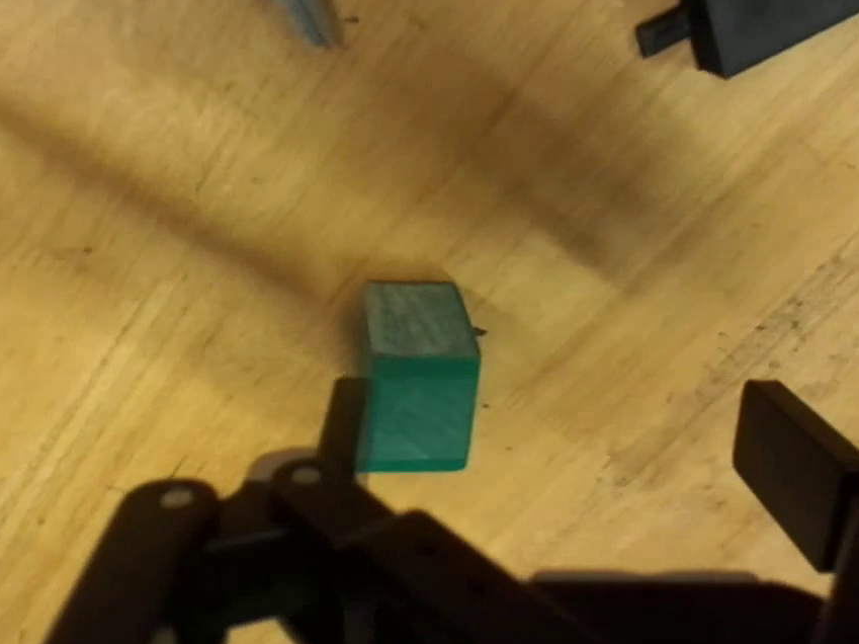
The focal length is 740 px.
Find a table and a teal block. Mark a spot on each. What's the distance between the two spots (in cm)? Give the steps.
Table: at (73, 429), depth ≈ 21.5 cm
Teal block: at (421, 407), depth ≈ 17.7 cm
Gap across the image ≈ 10.1 cm
Depth gap = 21.5 - 17.7 = 3.8 cm
Straight-line distance = √(gap across the image² + depth gap²) = √(10.1² + 3.8²) = 10.8 cm
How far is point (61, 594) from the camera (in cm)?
24.5
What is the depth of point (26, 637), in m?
0.25
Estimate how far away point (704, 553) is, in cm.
27.9
